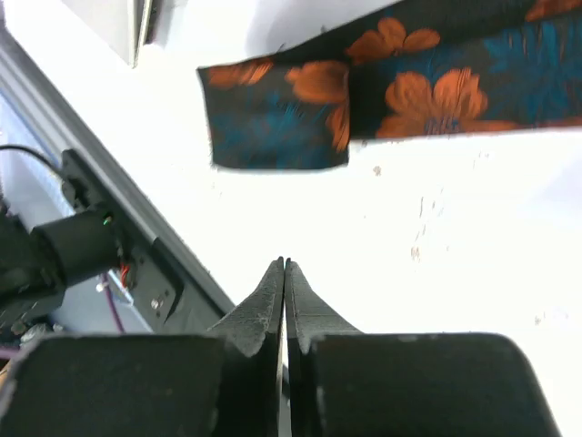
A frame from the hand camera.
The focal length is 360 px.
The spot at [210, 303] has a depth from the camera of 303 mm.
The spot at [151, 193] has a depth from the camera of 305 mm.
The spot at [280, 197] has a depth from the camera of 214 mm.
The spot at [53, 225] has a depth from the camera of 311 mm.
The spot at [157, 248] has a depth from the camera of 326 mm.
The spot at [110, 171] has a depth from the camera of 343 mm.
